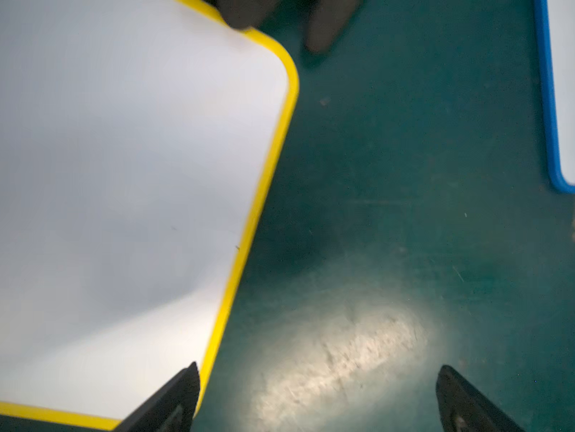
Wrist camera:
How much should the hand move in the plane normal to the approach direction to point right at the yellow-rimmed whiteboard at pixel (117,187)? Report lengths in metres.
left by 0.103 metres and up by 0.049 metres
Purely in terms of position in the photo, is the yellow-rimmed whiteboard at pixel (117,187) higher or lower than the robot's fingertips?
higher
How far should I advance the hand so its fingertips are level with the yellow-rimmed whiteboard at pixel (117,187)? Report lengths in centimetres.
5.7 centimetres
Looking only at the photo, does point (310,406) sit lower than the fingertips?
yes
